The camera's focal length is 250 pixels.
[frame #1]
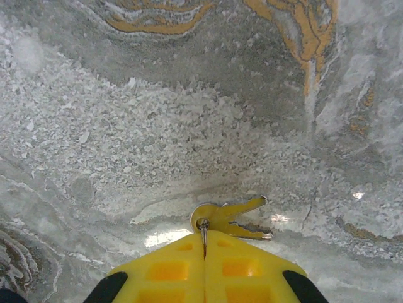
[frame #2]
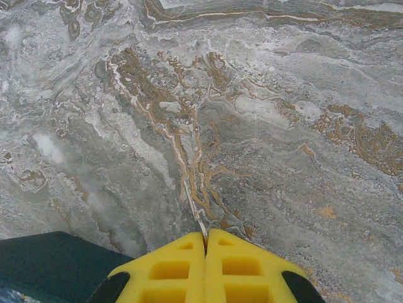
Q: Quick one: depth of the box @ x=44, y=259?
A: 117 mm
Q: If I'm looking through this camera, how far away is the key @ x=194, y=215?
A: 158 mm
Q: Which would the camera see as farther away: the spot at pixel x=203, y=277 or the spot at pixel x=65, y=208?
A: The spot at pixel x=65, y=208
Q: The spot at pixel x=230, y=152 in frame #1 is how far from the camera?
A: 88 mm
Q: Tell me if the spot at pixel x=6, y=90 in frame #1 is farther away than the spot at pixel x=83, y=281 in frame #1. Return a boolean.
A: False
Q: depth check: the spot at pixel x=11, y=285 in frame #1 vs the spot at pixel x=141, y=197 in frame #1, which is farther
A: The spot at pixel x=11, y=285 in frame #1
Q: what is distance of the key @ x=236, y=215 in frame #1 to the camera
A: 95 mm
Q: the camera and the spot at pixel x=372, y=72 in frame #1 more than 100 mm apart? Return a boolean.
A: False
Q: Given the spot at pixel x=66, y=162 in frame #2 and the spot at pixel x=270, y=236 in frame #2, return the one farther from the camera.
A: The spot at pixel x=66, y=162 in frame #2
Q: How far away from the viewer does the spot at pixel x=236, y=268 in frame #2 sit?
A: 73 mm
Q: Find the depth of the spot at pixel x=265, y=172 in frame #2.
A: 158 mm
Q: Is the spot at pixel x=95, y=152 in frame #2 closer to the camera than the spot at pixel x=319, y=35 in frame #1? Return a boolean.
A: False
